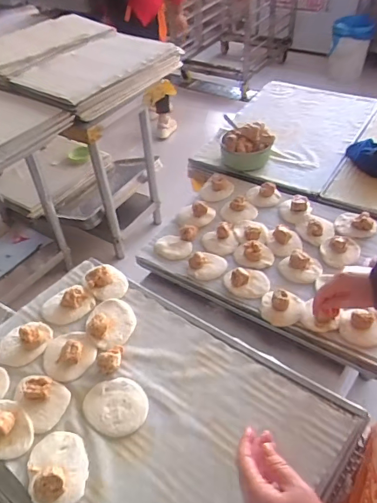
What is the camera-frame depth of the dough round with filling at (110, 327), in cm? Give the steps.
Opposite edges: (85, 324), (136, 324)
True size parallel to the image plane ≈ 9.3 cm
Apparent size = 136 − 85 = 51 px
Focal length ≈ 430 px
Distance = focal length × true size ÷ apparent size = 430 × 9.3 ÷ 51 = 78.4 cm
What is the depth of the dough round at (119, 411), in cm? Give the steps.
Opposite edges: (82, 407), (149, 407)
True size parallel to the image plane ≈ 10.6 cm
Apparent size = 149 − 82 = 67 px
Distance = focal length × true size ÷ apparent size = 430 × 10.6 ÷ 67 = 68.0 cm
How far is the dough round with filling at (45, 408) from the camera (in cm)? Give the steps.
Opposite edges: (25, 377), (54, 426)
True size parallel to the image plane ≈ 9.2 cm
Apparent size = √((54 − 25)² + (426 − 377)²) = 57 px
Distance = focal length × true size ÷ apparent size = 430 × 9.2 ÷ 57 = 69.4 cm
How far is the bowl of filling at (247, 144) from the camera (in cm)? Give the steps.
Opposite edges: (220, 144), (273, 144)
True size parallel to the image plane ≈ 15.0 cm
Apparent size = 273 − 220 = 53 px
Distance = focal length × true size ÷ apparent size = 430 × 15.0 ÷ 53 = 121.7 cm
